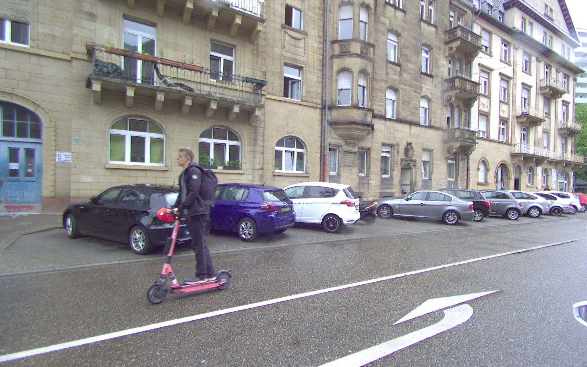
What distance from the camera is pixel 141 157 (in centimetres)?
1204

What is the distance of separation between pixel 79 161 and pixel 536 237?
15747 mm

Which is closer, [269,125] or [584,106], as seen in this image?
[269,125]

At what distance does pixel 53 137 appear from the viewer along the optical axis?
10.7m

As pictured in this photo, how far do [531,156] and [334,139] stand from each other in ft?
79.4

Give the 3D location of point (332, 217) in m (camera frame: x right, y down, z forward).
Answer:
(1.20, 0.99, 9.77)

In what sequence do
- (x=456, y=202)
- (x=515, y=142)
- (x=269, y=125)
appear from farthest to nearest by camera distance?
1. (x=515, y=142)
2. (x=269, y=125)
3. (x=456, y=202)

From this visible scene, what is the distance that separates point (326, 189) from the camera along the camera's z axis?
32.7 feet

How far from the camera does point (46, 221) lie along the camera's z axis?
888 centimetres

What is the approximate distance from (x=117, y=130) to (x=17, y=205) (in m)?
4.08

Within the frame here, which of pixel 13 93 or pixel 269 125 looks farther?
pixel 269 125

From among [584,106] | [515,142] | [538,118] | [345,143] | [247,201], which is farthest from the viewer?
[584,106]

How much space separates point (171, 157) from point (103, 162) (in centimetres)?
236

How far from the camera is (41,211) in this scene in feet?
34.5

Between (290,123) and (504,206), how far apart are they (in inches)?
493

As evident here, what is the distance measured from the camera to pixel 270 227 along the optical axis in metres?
8.07

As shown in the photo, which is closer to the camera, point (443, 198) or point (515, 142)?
point (443, 198)

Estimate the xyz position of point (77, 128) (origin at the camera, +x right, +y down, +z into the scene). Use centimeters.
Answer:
(-777, -194, 1071)

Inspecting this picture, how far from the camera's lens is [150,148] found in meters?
12.5

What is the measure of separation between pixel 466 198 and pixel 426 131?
10.2 metres

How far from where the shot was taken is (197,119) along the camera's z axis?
12.9m

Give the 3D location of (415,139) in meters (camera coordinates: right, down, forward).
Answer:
(8.52, -3.14, 21.35)

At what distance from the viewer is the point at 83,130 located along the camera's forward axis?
425 inches
